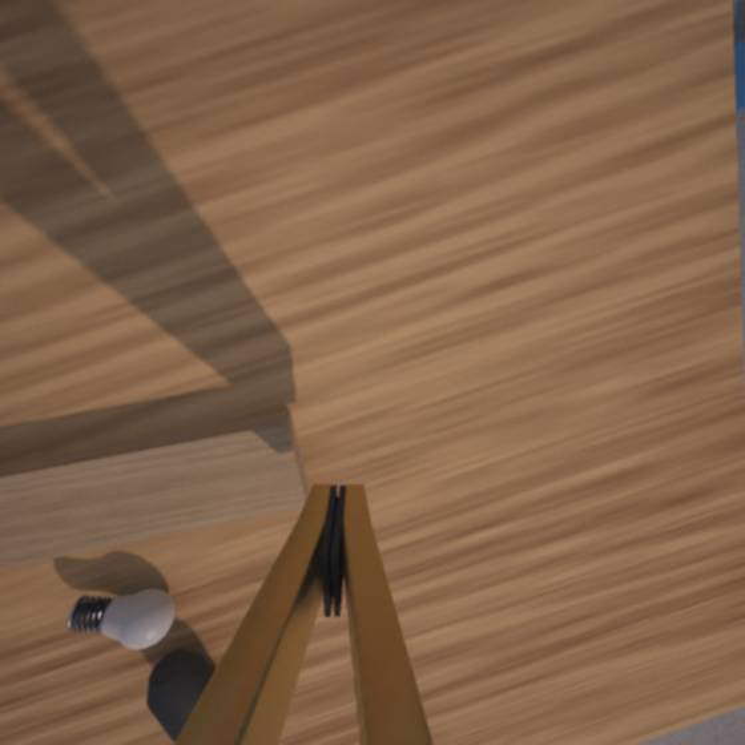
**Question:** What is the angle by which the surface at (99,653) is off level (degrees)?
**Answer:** 0

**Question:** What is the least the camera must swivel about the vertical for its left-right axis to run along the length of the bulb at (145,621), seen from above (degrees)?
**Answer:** 12

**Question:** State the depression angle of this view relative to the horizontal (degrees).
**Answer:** 74

